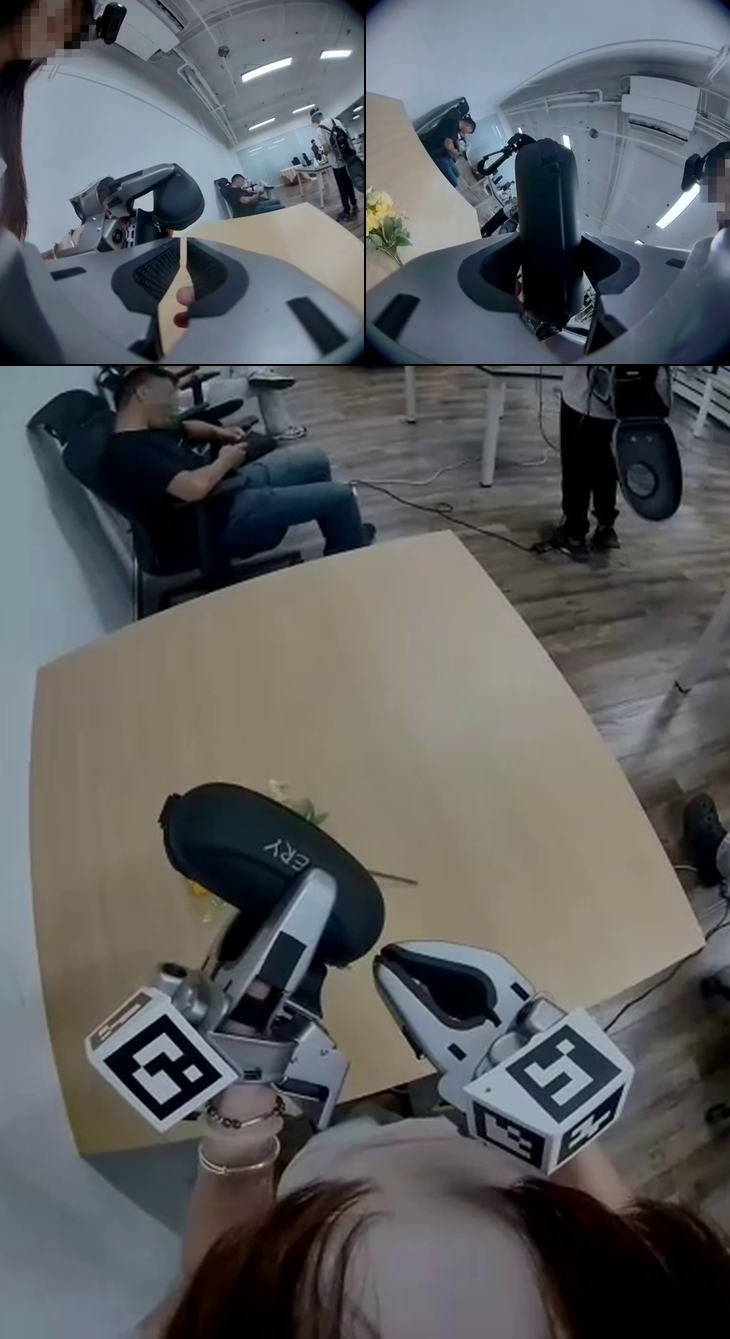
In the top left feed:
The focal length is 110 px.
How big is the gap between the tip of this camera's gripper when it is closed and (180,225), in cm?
2.3

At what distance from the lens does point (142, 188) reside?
138 millimetres

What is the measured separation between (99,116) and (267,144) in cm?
555.3

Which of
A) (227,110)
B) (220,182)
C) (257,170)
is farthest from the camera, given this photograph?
(257,170)

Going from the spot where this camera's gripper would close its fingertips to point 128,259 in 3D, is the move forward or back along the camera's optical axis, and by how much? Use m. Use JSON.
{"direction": "back", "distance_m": 0.045}

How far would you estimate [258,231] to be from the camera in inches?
20.40

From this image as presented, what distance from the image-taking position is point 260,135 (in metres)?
3.98

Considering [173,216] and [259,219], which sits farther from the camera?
[259,219]

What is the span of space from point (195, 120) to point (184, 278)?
99.94 inches

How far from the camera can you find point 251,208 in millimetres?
1392

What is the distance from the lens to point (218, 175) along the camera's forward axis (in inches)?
85.98

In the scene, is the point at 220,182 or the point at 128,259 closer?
the point at 128,259

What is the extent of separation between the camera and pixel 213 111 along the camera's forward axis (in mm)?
2189

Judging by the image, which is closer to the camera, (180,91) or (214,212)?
(214,212)

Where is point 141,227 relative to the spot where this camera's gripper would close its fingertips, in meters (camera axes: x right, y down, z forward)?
(-0.061, 0.019, 0.057)

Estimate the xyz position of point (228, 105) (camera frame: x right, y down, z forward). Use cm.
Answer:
(165.7, -274.5, 320.1)

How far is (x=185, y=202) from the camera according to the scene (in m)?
0.13

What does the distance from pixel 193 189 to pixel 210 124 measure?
3899 millimetres

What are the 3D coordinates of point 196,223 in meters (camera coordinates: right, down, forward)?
(0.151, 0.432, 1.064)

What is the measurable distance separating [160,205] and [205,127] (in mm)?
2894

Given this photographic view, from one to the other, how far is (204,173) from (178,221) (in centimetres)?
154.9

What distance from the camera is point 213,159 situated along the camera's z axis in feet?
7.38

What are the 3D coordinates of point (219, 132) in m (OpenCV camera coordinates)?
(1.560, -2.040, 4.065)

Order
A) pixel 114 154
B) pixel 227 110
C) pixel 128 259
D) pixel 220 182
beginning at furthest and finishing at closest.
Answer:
pixel 227 110, pixel 220 182, pixel 114 154, pixel 128 259

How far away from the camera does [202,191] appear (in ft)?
4.54

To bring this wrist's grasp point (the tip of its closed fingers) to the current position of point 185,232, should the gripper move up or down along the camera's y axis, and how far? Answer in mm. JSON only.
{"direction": "down", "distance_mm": 397}

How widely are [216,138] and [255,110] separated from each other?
250.1 cm
